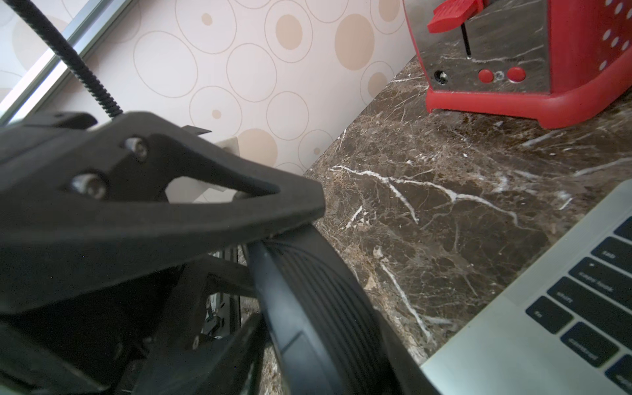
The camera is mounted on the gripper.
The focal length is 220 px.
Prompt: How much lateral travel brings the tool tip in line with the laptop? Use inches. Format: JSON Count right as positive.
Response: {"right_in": 5.7}

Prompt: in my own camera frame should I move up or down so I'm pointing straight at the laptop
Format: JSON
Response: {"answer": "down"}

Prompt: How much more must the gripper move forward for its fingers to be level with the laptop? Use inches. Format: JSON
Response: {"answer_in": 1.0}

